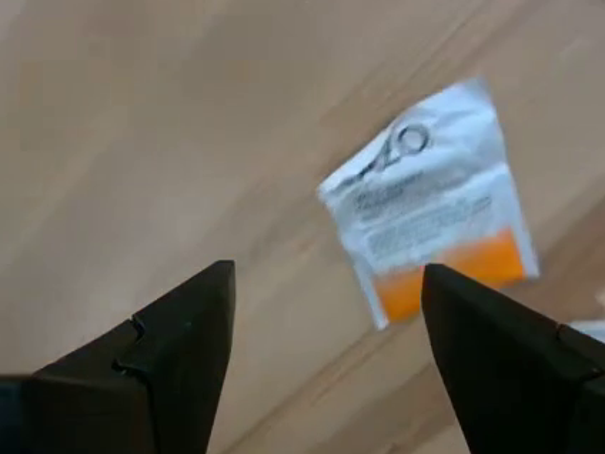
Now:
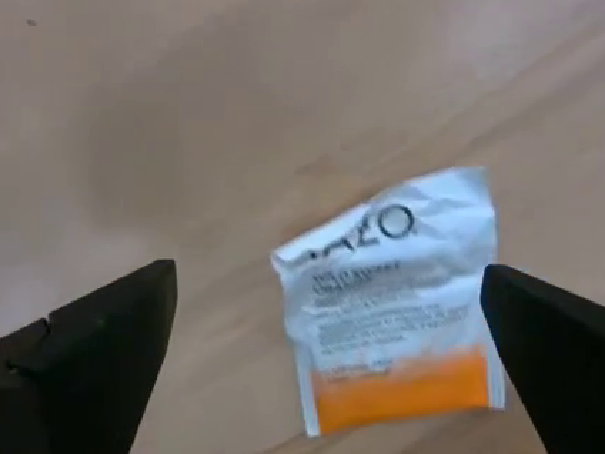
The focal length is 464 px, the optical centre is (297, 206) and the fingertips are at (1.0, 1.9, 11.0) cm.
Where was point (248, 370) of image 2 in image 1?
[320, 284]
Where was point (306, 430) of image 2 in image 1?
[375, 324]
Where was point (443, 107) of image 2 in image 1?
[434, 34]
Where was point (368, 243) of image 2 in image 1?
[393, 162]
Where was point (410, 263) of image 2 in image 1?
[432, 171]
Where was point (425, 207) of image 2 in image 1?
[436, 122]
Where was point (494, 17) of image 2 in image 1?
out of view
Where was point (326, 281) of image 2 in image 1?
[366, 200]
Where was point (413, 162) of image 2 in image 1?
[419, 86]
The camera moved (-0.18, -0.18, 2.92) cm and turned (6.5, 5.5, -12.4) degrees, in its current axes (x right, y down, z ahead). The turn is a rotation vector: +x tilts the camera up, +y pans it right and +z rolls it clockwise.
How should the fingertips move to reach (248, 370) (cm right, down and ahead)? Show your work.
Match in image 1: (320, 284)
Lens distortion: small
Corrected for the turn = (320, 284) rotated by (-6.5, -5.5, 12.4) degrees = (252, 338)
Disparity in y = 338 - 370 = -32 px
Pixels from centre = 338 - 206 = 132 px
Depth = (focal length × move down - pixels from centre × move ahead) / disparity = (464 × (-0.18) - 132 × 2.92) / (-32) = (-83.52 - 385.44) / (-32) = -468.96 / (-32) = 14.7 cm
Right of the camera = (x - centre x) × depth / focal length = (248 - 297) × 14.7 / 464 = -1.6 cm
Down from the camera = (y - centre y) × depth / focal length = (370 - 206) × 14.7 / 464 = 5.2 cm
From the fingertips = (right, down, depth) - fingertips = (-1.6, 5.2, 14.7) - (1.0, 1.9, 11.0) = (-2.6, 3.3, 3.7) cm
Would closing now pinch that exact spot? no
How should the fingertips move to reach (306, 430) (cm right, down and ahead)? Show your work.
Match in image 1: (375, 324)
Lens distortion: small
Corrected for the turn = (375, 324) rotated by (-6.5, -5.5, 12.4) degrees = (299, 390)
Disparity in y = 390 - 430 = -40 px
Pixels from centre = 390 - 206 = 184 px
Depth = (focal length × move down - pixels from centre × move ahead) / disparity = (464 × (-0.18) - 184 × 2.92) / (-40) = (-83.52 - 537.28) / (-40) = -620.8 / (-40) = 15.5 cm
Right of the camera = (x - centre x) × depth / focal length = (306 - 297) × 15.5 / 464 = 0.3 cm
Down from the camera = (y - centre y) × depth / focal length = (430 - 206) × 15.5 / 464 = 7.5 cm
From the fingertips = (right, down, depth) - fingertips = (0.3, 7.5, 15.5) - (1.0, 1.9, 11.0) = (-0.7, 5.6, 4.5) cm
Would closing now pinch that exact spot? no
